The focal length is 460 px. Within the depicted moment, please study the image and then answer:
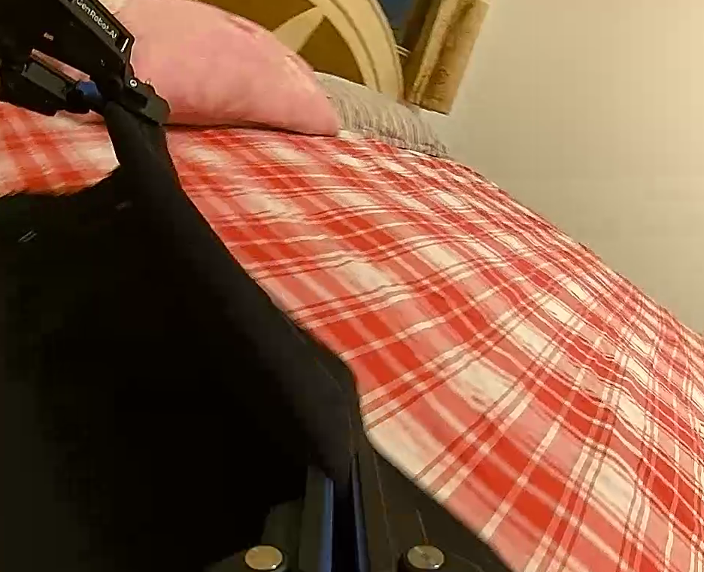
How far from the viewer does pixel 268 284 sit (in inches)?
16.91

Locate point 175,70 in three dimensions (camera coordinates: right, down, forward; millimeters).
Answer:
(-265, -342, 627)

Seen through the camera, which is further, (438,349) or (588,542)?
(438,349)

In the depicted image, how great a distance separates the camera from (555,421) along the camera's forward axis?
0.429m

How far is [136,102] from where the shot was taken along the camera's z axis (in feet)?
0.783

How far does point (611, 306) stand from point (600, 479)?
0.615m

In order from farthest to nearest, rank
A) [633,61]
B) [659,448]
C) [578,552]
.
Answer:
[633,61], [659,448], [578,552]

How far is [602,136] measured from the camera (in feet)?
6.202

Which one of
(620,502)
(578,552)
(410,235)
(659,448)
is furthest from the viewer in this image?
(410,235)

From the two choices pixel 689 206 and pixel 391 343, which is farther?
pixel 689 206

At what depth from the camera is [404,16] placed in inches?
69.22

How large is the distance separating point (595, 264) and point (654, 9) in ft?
5.501

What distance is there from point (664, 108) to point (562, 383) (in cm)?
201.0

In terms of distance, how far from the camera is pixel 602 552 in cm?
29.0

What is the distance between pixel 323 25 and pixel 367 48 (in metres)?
0.256

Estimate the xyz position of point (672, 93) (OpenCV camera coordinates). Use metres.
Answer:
(1.531, -0.979, 1.695)

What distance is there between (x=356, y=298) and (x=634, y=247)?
2019 millimetres

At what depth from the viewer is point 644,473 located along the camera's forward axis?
0.408m

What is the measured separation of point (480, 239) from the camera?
83.2 centimetres

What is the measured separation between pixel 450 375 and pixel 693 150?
2.151 m

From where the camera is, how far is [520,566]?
25.9 cm

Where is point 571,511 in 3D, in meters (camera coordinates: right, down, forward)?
(0.186, 0.181, 0.321)
